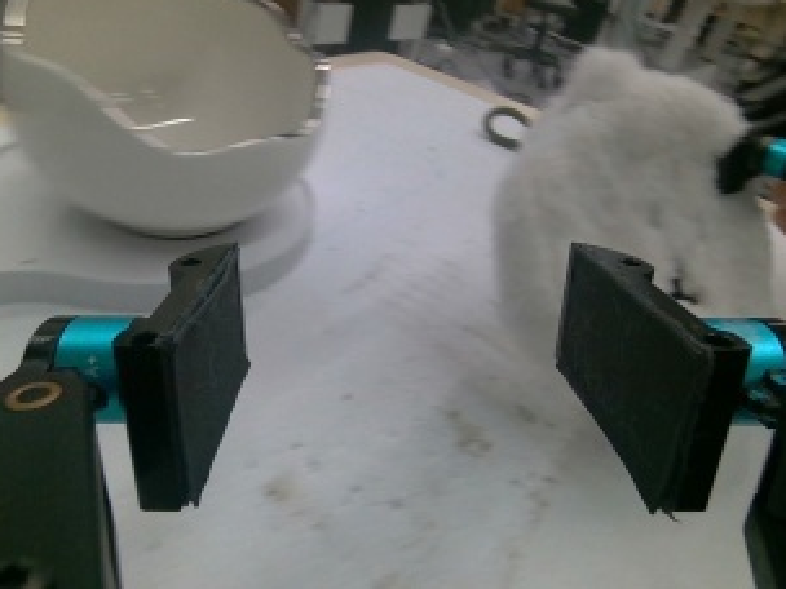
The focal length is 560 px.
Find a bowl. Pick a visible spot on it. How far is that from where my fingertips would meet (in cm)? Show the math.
Where the fingertips would meet: pixel (405, 310), depth ≈ 11.2 cm
Bowl: pixel (161, 78), depth ≈ 28.4 cm
Ahead = object depth - fingertip depth = 28.4 - 11.2 = 17.2 cm
Right of the fingertips ≈ -10.7 cm
Down from the fingertips ≈ -10.8 cm
Straight-line distance = √(ahead² + right² + down²) = √(17.2² + (-10.7)² + (-10.8)²) = 23.0 cm
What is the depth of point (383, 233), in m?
0.32
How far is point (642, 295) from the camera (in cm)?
8.3
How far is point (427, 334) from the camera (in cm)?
25.4
